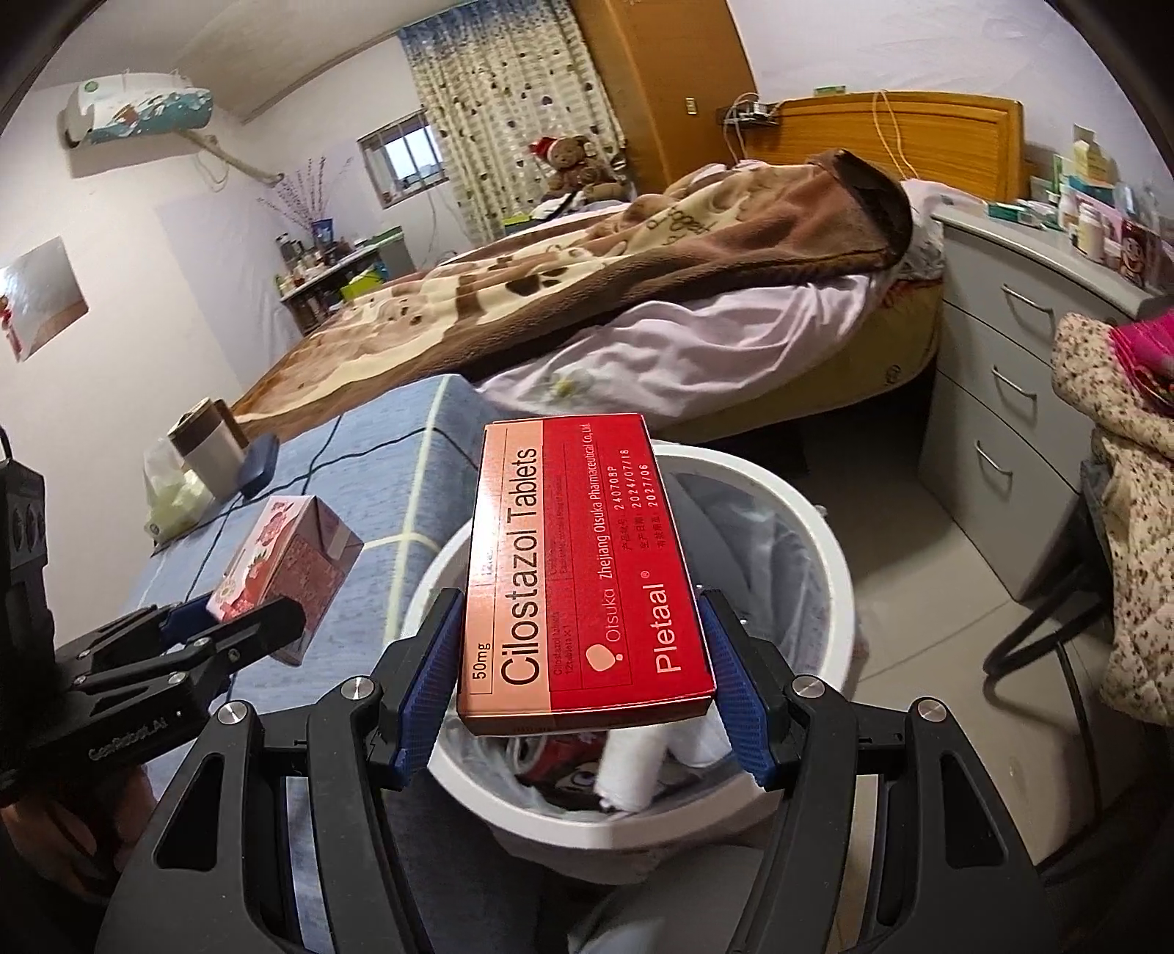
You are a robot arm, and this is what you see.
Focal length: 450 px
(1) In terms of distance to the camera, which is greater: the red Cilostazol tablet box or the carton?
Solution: The carton
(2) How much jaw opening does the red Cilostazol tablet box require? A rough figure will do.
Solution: 0.06 m
